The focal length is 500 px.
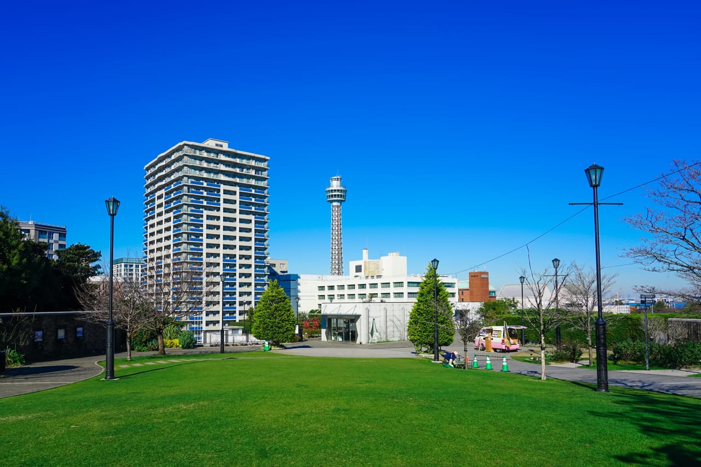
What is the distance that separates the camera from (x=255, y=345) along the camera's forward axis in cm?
4788

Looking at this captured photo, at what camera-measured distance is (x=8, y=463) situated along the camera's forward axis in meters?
6.98

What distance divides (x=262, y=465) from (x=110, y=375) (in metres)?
13.8

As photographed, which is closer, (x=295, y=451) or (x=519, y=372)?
(x=295, y=451)

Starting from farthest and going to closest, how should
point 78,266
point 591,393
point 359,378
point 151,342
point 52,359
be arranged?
point 78,266 > point 151,342 > point 52,359 > point 359,378 > point 591,393

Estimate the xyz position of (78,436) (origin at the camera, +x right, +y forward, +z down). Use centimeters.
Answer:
(-460, 846, 343)

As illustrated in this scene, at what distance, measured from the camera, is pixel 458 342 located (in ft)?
172

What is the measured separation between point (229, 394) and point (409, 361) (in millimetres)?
16691

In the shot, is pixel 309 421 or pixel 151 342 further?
pixel 151 342

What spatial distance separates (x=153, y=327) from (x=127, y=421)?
25.0 meters

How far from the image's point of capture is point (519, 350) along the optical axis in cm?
4122

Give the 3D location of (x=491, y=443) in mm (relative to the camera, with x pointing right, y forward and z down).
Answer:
(2192, 7793, 3269)

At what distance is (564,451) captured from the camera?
737 cm

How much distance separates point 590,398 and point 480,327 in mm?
31243

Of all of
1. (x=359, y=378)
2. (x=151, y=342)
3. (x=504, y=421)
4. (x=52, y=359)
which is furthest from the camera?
(x=151, y=342)

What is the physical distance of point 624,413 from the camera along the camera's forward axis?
403 inches

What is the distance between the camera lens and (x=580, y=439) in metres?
8.02

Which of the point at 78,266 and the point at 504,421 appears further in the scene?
the point at 78,266

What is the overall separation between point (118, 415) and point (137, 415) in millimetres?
415

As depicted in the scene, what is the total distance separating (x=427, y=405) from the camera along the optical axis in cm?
1106

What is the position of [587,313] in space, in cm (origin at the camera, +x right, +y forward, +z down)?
(1453, 3075, 494)

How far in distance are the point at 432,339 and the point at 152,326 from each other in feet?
62.6

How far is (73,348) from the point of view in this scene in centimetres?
3172
